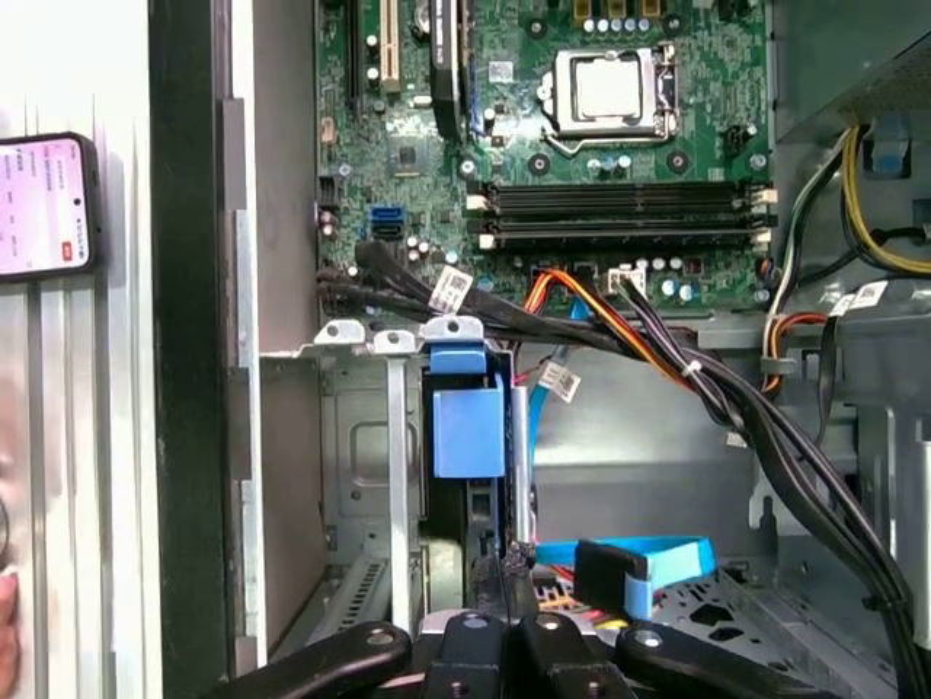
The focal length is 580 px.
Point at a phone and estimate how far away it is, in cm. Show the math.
Location: (45, 203)
Edges: (50, 134), (50, 275)
Size in pixels = 275 - 134 = 141 px
Physical size ~ 7.9 cm
Distance = focal length * physical size / size in pixels = 580 * 7.9 / 141 = 32.5 cm
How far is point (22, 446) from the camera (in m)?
0.335
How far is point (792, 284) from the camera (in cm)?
30.3
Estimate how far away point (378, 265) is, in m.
0.259
